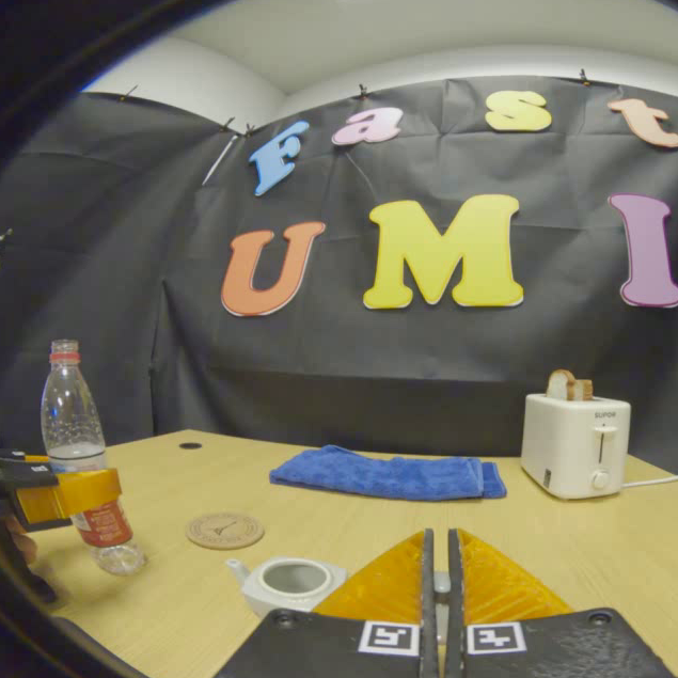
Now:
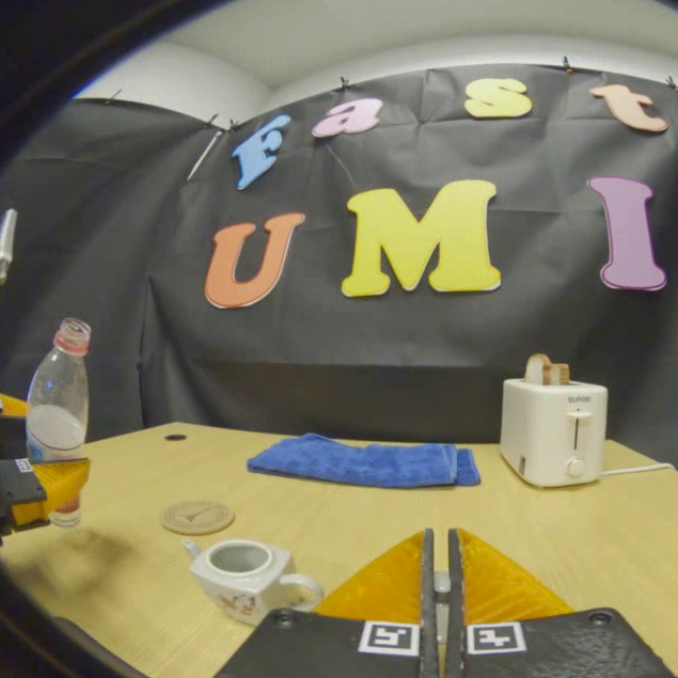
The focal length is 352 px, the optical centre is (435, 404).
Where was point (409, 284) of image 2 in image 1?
[432, 298]
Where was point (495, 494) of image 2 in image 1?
[521, 506]
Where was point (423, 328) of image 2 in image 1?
[445, 342]
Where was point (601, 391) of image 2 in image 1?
[625, 407]
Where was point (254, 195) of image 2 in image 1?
[272, 202]
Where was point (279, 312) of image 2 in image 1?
[298, 322]
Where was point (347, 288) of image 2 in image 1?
[369, 300]
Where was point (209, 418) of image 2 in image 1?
[223, 426]
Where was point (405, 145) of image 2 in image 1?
[426, 157]
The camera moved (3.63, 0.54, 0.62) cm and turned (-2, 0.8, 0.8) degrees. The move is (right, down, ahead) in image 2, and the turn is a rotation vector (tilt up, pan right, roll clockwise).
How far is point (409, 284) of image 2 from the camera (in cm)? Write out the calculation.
Same point in image 1: (432, 298)
Lens distortion: too large to triangulate
Depth by eye ≈ 73.7 cm
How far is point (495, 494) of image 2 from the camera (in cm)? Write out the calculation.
Same point in image 1: (521, 506)
Lens distortion: too large to triangulate
Depth by eye ≈ 47.3 cm
